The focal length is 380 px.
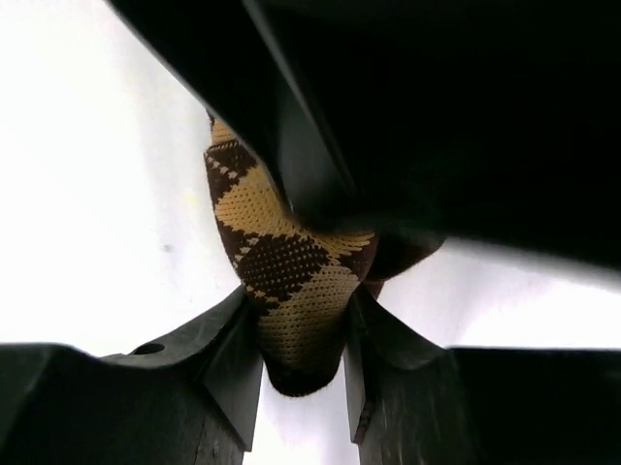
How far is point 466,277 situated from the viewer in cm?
16.4

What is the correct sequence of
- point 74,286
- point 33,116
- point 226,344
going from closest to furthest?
point 226,344, point 33,116, point 74,286

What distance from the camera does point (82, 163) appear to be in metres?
0.140

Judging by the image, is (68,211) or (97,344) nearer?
(68,211)

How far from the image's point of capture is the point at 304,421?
7.62 inches

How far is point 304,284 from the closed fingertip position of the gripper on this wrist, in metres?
0.050

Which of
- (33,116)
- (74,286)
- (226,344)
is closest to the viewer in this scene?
(226,344)

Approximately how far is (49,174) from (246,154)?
96mm

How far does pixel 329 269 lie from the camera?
10.0cm

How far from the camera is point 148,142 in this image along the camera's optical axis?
0.138 metres

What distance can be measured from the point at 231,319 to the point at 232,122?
0.161ft

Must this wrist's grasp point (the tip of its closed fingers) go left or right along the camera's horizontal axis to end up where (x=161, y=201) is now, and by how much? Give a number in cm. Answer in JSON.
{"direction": "left", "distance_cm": 5.5}

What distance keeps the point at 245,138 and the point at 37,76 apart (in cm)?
10.4

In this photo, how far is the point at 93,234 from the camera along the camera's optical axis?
15.1 cm

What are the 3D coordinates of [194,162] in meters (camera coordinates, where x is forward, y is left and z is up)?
(0.141, 0.046, 0.025)

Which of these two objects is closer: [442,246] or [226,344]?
[226,344]

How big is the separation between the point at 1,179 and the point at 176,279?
0.073m

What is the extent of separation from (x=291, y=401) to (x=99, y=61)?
16.6cm

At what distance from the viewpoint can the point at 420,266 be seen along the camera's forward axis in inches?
6.33

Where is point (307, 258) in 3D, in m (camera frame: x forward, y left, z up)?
(0.098, 0.003, -0.007)

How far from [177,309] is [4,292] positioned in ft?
0.236

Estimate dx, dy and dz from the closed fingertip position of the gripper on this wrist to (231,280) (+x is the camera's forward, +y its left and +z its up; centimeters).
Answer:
(1.1, 3.1, -0.3)

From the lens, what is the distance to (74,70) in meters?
0.128

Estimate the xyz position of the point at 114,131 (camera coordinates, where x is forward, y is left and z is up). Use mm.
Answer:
(136, 73, 36)

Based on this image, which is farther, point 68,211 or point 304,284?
point 68,211

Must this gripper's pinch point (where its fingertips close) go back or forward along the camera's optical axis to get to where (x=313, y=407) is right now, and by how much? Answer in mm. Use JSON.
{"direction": "forward", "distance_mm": 41}

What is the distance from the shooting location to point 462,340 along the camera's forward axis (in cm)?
17.7
